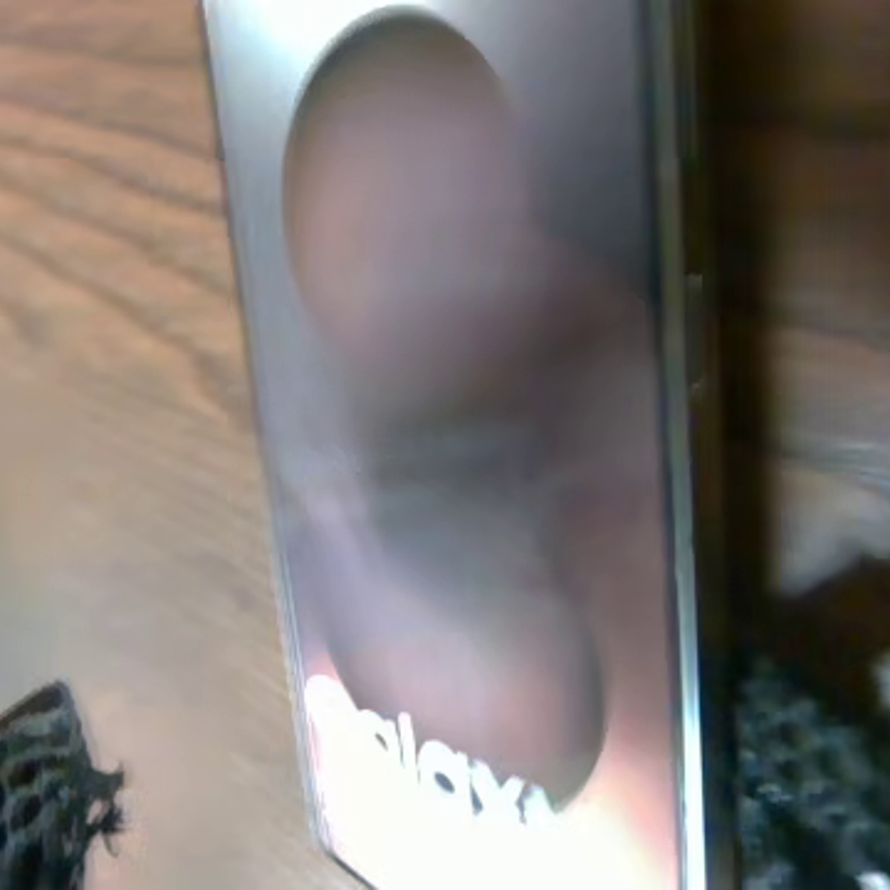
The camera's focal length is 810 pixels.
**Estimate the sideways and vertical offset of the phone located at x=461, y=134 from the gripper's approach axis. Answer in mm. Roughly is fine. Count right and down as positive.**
[9, -65]

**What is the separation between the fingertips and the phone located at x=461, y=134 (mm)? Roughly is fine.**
69

